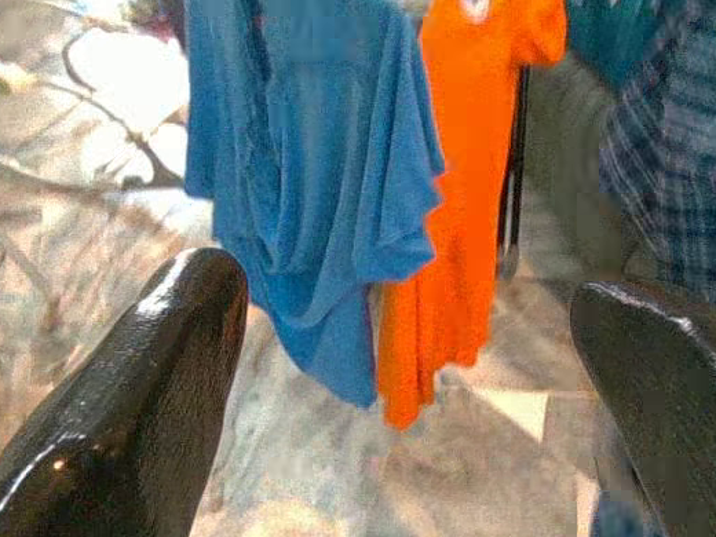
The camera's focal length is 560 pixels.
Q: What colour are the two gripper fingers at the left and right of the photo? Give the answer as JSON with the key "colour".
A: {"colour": "black"}
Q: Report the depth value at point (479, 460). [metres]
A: 0.933 meters.
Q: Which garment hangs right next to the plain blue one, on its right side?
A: The orange garment
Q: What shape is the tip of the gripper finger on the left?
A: The tip is rounded, at the end of a tapering finger.
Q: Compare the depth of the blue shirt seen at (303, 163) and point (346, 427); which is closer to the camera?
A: The blue shirt seen at (303, 163).
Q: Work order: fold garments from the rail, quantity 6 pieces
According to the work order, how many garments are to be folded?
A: The work order calls for 6 pieces to be folded.
